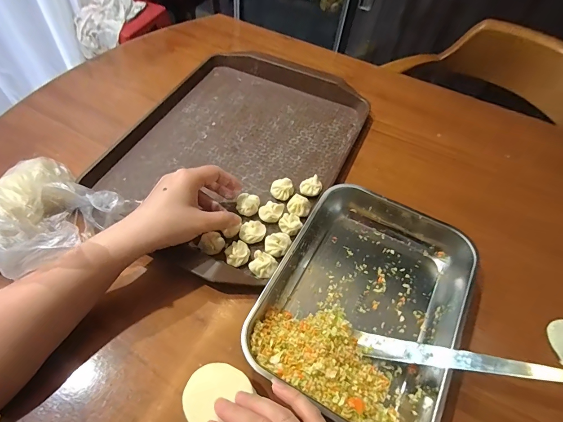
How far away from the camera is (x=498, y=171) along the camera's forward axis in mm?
538

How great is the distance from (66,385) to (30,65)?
1.630m

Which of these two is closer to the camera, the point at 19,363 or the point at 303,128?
the point at 19,363

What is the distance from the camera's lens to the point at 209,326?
0.344 metres

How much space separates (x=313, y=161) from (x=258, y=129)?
104 millimetres

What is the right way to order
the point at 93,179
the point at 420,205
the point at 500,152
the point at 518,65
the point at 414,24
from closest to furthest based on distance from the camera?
the point at 93,179, the point at 420,205, the point at 500,152, the point at 518,65, the point at 414,24

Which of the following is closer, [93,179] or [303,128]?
[93,179]

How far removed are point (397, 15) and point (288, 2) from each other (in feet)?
2.124

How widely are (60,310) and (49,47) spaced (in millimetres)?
1653

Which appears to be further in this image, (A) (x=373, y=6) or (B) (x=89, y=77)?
(A) (x=373, y=6)

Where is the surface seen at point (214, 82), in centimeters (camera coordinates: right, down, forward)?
(-12.1, -22.7, 60.5)

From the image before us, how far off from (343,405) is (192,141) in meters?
0.399

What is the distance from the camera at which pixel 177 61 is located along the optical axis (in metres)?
0.673

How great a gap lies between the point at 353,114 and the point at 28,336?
531 mm

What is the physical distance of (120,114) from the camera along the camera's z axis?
1.969 ft

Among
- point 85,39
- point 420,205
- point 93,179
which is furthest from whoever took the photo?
point 85,39

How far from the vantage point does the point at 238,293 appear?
1.208 ft

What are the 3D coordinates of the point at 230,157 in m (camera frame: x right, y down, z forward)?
(-0.076, -0.076, 0.488)

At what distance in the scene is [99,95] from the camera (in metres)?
0.589

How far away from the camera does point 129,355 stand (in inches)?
12.44

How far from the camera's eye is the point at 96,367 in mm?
308

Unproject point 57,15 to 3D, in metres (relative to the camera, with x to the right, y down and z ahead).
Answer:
(-0.989, -0.858, 1.458)

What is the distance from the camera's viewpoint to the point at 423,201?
499mm
